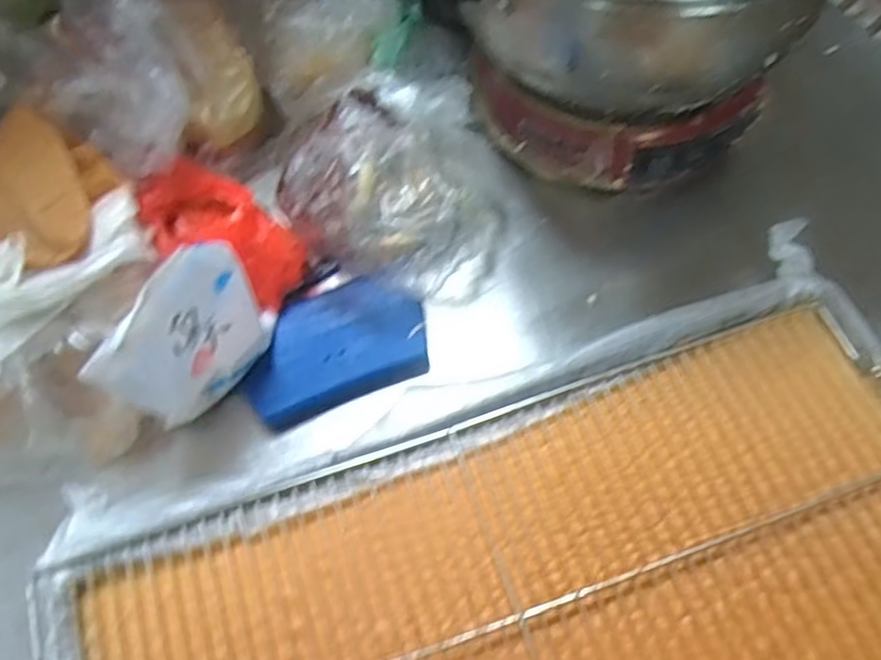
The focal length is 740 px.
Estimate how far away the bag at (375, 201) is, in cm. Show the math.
Edges: (340, 89), (468, 301)
True span ≈ 20.0 cm
Apparent span = √((468 − 340)² + (301 − 89)²) = 248 px
Distance = focal length × true span ÷ apparent span = 740 × 20.0 ÷ 248 = 59.7 cm
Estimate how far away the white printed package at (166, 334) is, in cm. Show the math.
Edges: (231, 246), (119, 398)
True span ≈ 13.2 cm
Apparent span = √((231 − 119)² + (398 − 246)²) = 189 px
Distance = focal length × true span ÷ apparent span = 740 × 13.2 ÷ 189 = 51.7 cm
